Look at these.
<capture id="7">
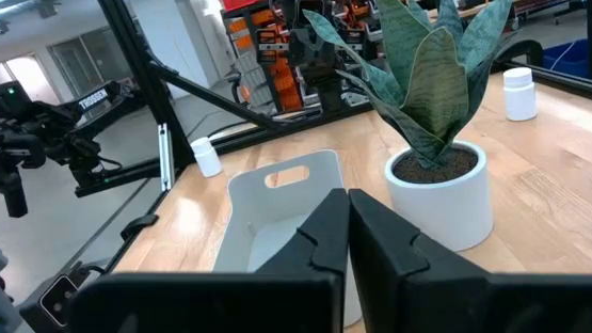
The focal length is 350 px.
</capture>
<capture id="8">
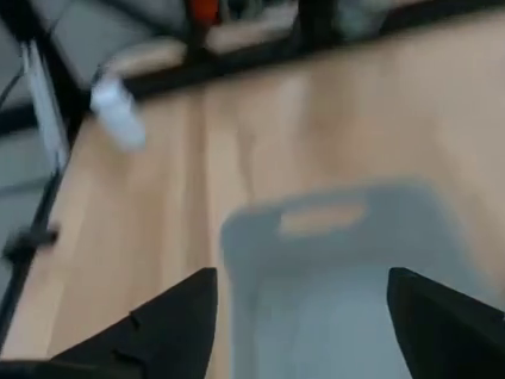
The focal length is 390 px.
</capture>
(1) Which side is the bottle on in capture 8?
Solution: left
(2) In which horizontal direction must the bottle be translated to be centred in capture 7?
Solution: left
